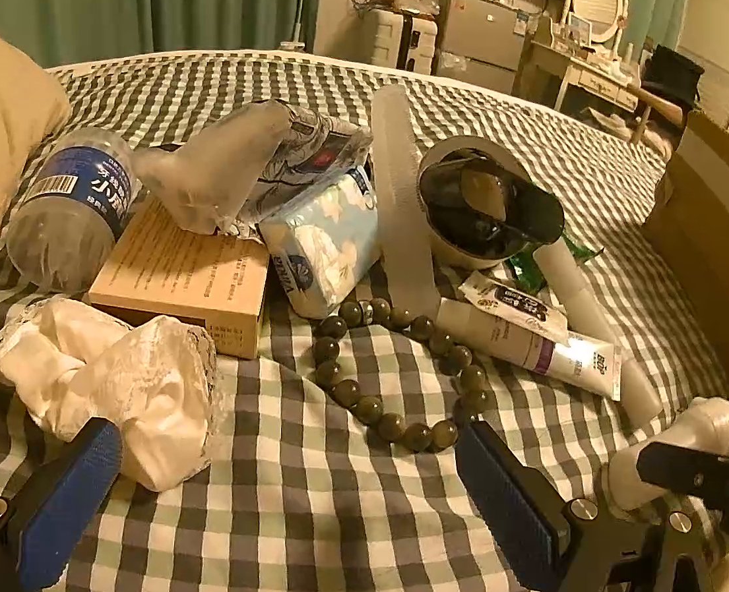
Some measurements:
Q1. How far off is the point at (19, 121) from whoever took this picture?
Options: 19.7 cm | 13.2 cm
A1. 19.7 cm

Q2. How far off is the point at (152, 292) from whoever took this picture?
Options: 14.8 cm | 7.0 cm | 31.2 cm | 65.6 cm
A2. 14.8 cm

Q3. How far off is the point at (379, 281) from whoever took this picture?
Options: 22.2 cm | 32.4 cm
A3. 22.2 cm

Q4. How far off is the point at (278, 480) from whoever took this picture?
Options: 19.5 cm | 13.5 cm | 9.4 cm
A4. 13.5 cm

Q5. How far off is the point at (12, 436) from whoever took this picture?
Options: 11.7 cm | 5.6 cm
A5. 11.7 cm

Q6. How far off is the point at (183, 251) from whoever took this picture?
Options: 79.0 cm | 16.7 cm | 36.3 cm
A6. 16.7 cm

